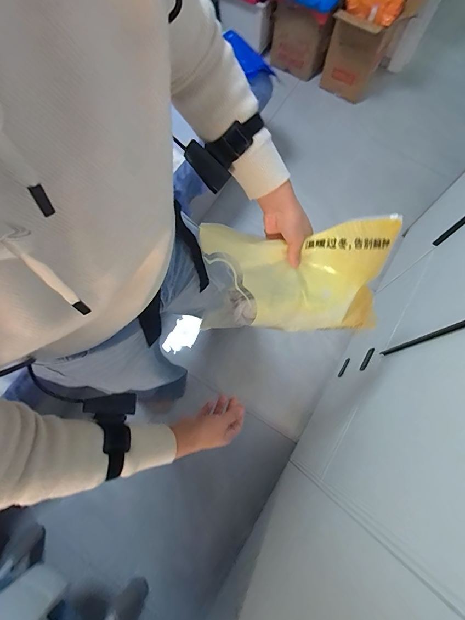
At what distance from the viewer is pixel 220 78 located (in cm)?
39.0

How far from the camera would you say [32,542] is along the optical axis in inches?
45.44

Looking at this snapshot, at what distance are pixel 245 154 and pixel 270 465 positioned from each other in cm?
117.5

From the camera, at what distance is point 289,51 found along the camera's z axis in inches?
67.46

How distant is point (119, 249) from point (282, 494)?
1.124 m

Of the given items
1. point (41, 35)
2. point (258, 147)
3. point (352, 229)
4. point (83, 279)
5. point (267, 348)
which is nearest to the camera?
point (41, 35)

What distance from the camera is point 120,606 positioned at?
3.777ft

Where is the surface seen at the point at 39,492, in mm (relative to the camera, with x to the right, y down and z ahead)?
(-212, 201, 362)

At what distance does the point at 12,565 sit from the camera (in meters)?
1.035

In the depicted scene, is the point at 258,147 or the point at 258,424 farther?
the point at 258,424

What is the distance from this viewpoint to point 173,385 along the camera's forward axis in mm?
1338

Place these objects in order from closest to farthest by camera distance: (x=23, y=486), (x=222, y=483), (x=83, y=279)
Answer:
(x=83, y=279) < (x=23, y=486) < (x=222, y=483)

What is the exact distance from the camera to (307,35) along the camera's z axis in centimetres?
162.1

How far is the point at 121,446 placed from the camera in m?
0.421

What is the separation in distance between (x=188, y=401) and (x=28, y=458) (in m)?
1.006

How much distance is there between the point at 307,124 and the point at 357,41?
0.548 meters

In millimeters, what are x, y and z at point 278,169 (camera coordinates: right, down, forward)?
(63, -192, 450)

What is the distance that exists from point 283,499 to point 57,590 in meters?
0.686

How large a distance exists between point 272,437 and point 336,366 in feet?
1.255

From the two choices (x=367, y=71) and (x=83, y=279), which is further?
(x=367, y=71)

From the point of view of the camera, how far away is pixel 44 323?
252 mm

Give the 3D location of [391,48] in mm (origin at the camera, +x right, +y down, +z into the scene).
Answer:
(830, -1366, 1717)
